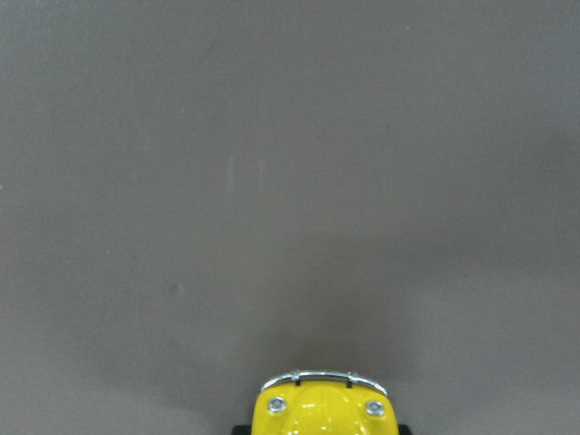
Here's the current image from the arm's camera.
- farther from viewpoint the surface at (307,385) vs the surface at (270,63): The surface at (270,63).
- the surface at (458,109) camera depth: 6.7 inches.
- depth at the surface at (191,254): 6.4 inches.
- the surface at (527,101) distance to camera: 6.7 inches.
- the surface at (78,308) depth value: 6.2 inches.
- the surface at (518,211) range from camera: 6.6 inches.
